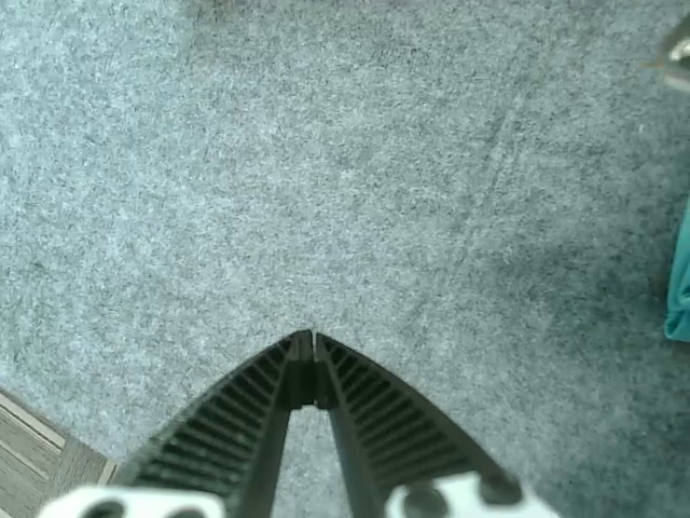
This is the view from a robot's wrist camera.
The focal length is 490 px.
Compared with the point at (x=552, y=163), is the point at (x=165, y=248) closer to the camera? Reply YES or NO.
NO
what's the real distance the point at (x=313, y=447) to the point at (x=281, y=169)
14.1 cm
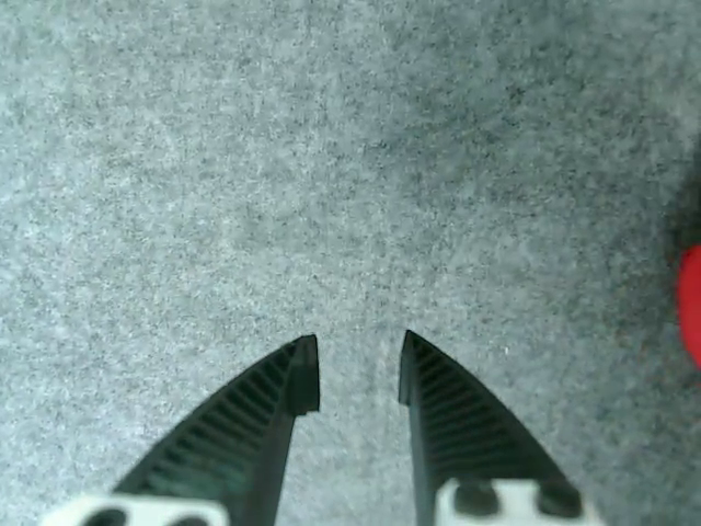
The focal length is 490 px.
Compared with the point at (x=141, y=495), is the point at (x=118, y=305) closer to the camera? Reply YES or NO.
NO
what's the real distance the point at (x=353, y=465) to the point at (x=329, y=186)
12.8 cm
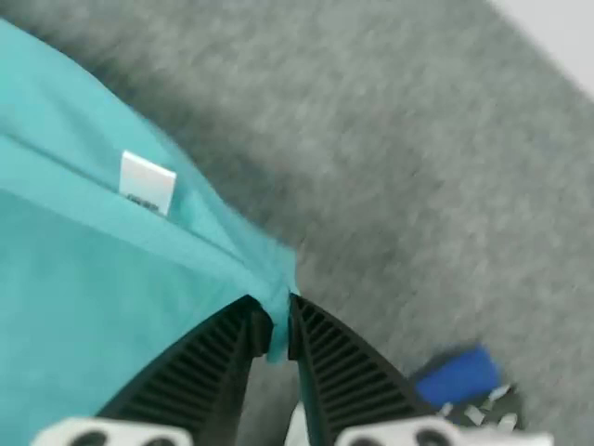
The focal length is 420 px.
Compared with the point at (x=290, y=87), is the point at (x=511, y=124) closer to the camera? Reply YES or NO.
NO
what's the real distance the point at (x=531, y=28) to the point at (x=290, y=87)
20.5 cm
